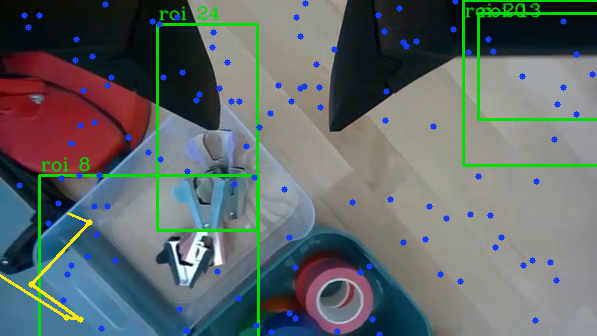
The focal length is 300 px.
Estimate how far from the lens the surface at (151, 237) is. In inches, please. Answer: 12.3
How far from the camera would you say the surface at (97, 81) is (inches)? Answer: 11.1
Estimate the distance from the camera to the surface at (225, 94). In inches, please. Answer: 12.1
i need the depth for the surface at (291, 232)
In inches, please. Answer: 10.9
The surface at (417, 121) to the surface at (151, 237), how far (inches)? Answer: 11.8
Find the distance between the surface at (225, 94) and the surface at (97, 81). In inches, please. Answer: 4.6
